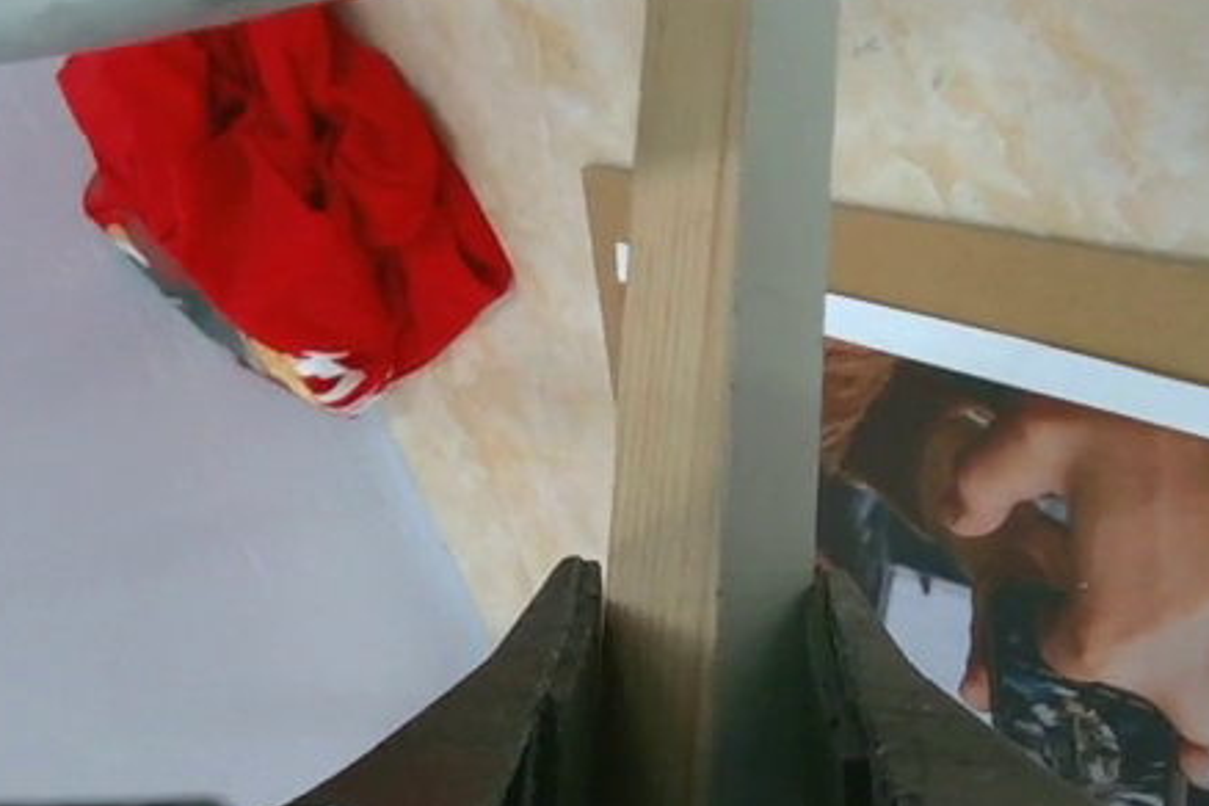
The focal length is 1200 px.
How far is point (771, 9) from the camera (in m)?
0.132
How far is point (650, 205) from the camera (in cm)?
13.3
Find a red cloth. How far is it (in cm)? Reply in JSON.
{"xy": [280, 169], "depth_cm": 49.6}
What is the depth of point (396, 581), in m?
0.693
